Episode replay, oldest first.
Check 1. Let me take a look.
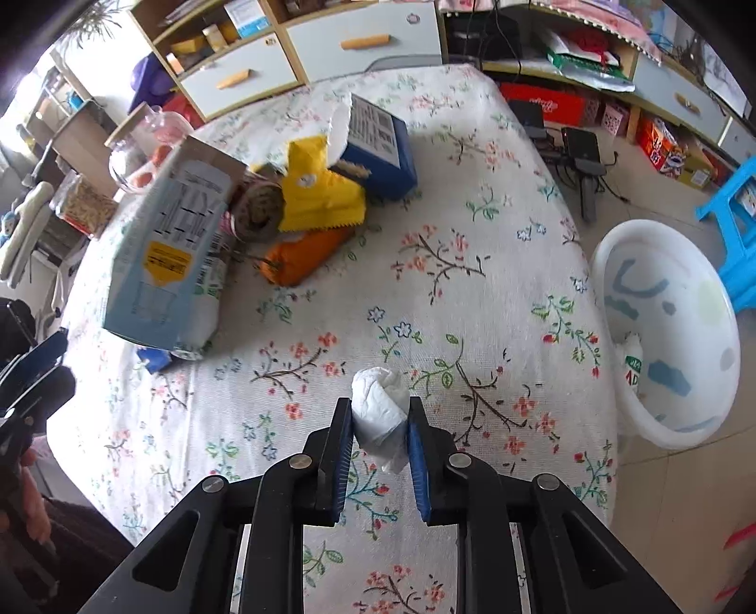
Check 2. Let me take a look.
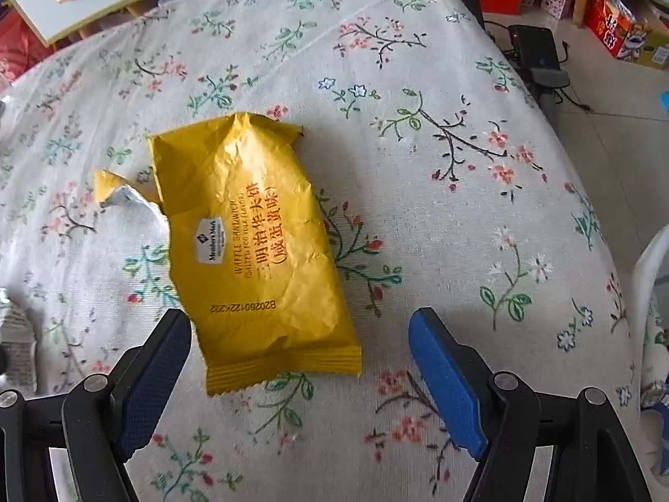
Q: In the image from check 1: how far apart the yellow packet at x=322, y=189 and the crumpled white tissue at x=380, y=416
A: 16.3 cm or so.
